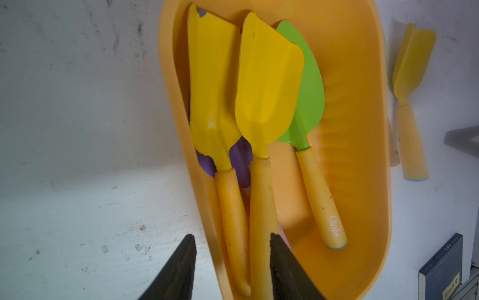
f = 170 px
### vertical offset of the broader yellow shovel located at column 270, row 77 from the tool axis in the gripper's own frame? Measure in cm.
7.4 centimeters up

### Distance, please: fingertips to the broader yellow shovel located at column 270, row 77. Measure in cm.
11.4 centimeters

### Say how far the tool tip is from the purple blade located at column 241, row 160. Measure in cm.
6.2 centimeters

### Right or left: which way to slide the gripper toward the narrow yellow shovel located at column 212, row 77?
left

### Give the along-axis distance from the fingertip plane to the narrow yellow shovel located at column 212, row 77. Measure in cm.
6.3 centimeters

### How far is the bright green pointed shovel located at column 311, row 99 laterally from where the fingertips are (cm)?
7.5 centimeters to the right

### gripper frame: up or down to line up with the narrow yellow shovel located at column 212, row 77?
up

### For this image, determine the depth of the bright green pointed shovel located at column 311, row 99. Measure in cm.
16.9 centimeters

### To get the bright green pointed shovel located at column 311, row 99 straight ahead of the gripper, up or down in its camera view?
up

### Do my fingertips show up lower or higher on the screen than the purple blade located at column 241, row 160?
lower

